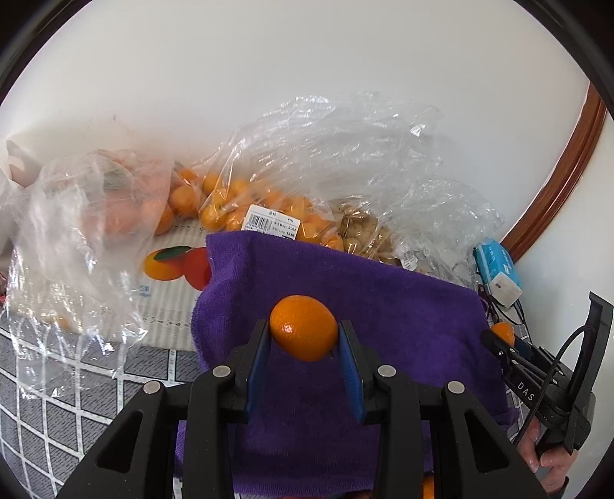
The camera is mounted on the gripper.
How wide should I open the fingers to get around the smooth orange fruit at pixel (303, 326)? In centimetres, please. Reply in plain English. Edge to edge, the smooth orange fruit at pixel (303, 326) spans 3.5 centimetres.
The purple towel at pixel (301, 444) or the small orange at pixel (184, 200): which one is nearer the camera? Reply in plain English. For the purple towel at pixel (301, 444) versus the small orange at pixel (184, 200), closer to the camera is the purple towel.
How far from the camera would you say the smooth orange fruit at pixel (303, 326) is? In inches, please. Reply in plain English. The smooth orange fruit at pixel (303, 326) appears at a camera distance of 4.2 inches.
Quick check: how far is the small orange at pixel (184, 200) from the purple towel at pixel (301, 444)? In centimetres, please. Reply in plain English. In the real scene, the small orange at pixel (184, 200) and the purple towel at pixel (301, 444) are separated by 26.1 centimetres, point to point.
